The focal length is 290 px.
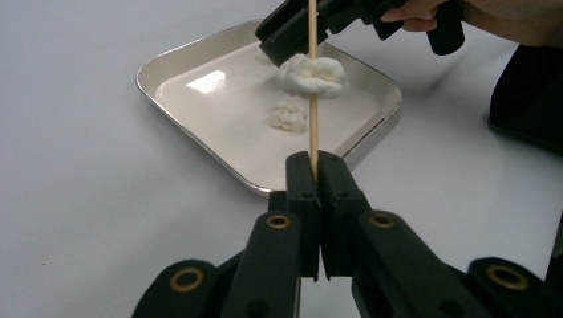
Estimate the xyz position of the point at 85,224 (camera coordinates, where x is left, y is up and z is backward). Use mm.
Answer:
(98, -33, -143)

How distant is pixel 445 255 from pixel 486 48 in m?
0.285

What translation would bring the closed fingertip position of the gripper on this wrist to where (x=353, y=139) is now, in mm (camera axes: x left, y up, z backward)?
(-41, 21, -88)

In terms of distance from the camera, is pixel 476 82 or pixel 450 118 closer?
pixel 450 118

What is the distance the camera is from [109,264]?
13.3cm

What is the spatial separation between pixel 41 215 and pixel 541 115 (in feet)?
1.042

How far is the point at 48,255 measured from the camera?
0.132m

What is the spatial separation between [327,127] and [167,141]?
4.26 inches

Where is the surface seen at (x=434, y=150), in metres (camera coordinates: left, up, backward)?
(-0.111, 0.006, -0.208)

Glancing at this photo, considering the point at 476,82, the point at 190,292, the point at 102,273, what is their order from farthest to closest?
the point at 476,82
the point at 102,273
the point at 190,292

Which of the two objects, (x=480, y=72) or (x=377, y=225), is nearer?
(x=377, y=225)

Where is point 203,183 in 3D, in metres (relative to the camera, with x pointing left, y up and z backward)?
(0.045, -0.014, -0.167)

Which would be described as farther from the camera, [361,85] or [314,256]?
[361,85]

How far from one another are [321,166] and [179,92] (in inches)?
6.15

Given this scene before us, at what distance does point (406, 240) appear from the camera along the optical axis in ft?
0.202

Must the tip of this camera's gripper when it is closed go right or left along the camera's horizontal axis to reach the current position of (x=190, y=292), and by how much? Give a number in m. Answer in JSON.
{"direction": "left", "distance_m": 0.027}

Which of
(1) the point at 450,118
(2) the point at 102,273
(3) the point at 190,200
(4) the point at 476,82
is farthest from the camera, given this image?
(4) the point at 476,82

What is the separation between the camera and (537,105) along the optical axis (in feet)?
0.666

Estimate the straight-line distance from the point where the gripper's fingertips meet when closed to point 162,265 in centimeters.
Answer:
8.1

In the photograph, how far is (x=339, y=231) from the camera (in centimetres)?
7.6

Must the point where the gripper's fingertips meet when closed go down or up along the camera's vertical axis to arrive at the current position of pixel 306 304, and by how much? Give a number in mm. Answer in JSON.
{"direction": "down", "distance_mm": 59}

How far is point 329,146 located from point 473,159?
10.7 centimetres

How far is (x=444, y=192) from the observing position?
0.604 feet

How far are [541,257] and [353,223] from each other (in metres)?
0.162

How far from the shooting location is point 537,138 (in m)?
0.218

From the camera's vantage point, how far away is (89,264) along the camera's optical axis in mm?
132

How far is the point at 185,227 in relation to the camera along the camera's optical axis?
0.488 ft
